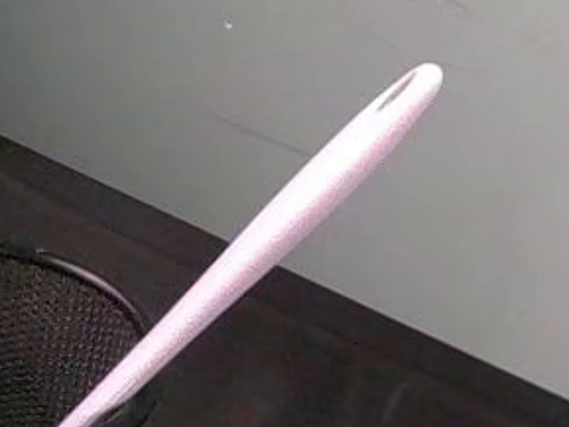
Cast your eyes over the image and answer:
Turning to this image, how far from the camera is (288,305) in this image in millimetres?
425

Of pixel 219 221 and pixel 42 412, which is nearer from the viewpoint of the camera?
pixel 42 412

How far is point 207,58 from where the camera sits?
2.552ft

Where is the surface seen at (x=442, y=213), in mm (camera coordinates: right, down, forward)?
(153, 0, 743)

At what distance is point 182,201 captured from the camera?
0.849 m

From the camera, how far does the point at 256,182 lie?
2.646 ft

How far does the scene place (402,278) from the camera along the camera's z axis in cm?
78.3

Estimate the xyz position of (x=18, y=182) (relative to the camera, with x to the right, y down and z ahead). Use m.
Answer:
(-0.153, -0.018, 0.461)

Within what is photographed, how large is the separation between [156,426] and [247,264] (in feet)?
0.598

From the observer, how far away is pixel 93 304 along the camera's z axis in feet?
0.734

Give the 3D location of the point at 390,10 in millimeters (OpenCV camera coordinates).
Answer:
(96, -181, 694)

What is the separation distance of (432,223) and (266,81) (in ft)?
0.696

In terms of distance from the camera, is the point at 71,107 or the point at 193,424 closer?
the point at 193,424

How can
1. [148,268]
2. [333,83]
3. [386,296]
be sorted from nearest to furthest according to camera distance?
[148,268] → [333,83] → [386,296]

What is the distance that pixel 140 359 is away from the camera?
17.2 centimetres

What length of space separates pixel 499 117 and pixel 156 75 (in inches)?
13.67

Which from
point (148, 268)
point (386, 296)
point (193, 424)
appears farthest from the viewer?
point (386, 296)

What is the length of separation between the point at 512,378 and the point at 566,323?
13.81 inches

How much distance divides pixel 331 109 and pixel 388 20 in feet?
0.332

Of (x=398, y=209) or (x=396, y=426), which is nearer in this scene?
(x=396, y=426)

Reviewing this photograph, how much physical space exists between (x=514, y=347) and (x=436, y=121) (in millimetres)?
245

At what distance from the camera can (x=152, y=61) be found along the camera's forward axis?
80.2 cm

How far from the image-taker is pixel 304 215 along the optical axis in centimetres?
17.2
